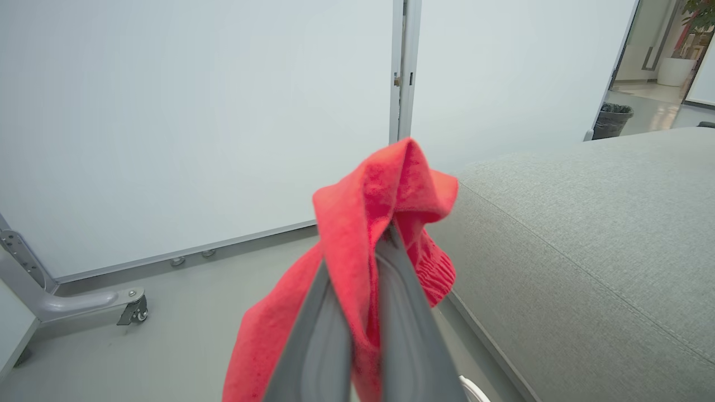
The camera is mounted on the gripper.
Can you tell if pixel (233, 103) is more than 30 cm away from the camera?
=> yes
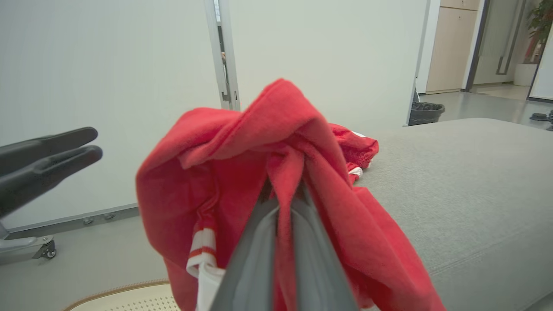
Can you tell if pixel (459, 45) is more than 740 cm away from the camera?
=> no
